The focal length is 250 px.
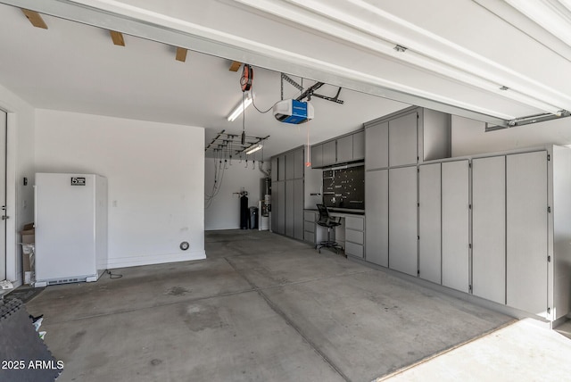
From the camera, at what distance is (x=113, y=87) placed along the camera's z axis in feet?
10.9

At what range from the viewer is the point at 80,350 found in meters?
2.16

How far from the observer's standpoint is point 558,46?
163 centimetres

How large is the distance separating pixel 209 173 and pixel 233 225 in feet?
7.54

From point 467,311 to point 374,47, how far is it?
3.17 m

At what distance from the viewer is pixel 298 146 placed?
7426 millimetres

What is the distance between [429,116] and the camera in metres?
3.89

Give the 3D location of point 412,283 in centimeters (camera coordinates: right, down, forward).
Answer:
(202, 146, 393)

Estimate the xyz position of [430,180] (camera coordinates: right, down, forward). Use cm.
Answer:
(218, -15, 373)

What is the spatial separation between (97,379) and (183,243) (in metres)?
3.57

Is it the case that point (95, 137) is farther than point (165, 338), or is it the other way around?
point (95, 137)

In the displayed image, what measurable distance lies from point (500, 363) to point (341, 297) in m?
1.64

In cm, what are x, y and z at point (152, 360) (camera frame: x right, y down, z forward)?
(-111, 140, 205)

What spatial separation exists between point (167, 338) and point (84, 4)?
2605 millimetres

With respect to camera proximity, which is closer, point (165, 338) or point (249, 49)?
point (249, 49)

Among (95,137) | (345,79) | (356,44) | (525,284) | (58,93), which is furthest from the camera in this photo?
(95,137)

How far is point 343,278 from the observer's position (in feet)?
13.4

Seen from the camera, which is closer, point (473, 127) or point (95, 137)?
point (473, 127)

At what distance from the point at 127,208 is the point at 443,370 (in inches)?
210

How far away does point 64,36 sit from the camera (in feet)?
7.29

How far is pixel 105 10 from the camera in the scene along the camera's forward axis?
1.31m

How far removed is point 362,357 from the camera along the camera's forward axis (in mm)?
2109

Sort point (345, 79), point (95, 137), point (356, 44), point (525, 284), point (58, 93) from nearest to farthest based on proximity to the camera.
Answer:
1. point (356, 44)
2. point (345, 79)
3. point (525, 284)
4. point (58, 93)
5. point (95, 137)
